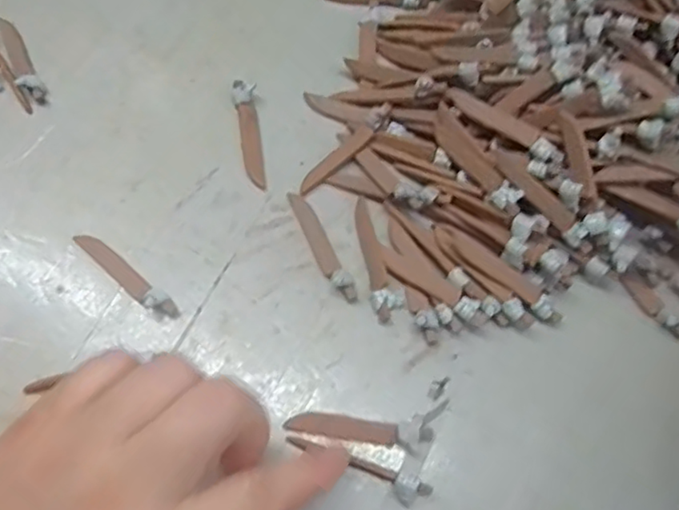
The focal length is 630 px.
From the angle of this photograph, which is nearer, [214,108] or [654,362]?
[654,362]

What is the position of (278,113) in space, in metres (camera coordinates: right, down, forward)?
(-0.031, -0.071, 0.315)

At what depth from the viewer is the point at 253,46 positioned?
0.327m

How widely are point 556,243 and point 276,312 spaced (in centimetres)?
12.9

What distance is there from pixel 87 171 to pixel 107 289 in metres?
0.061

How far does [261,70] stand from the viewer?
32.2 cm

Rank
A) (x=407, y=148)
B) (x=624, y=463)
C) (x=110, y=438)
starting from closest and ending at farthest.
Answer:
(x=110, y=438) → (x=624, y=463) → (x=407, y=148)

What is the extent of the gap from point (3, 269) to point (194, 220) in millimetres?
86

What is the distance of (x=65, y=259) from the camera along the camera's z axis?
28.0 centimetres

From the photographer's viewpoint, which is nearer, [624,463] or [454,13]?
[624,463]

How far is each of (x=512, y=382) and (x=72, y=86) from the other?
0.255m

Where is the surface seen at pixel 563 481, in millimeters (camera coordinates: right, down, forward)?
(90, 91, 258)

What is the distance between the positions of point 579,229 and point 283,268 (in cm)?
13.1

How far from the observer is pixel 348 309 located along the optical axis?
281 millimetres

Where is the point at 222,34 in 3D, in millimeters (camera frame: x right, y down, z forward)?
(-62, -115, 330)

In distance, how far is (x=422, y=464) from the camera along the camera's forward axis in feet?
0.846

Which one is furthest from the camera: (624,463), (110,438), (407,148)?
(407,148)

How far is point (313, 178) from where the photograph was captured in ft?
0.986

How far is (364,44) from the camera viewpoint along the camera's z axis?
0.328m

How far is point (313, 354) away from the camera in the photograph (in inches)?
10.74

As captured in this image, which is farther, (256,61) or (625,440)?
(256,61)

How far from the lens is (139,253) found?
0.284 meters

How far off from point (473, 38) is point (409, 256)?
0.366ft
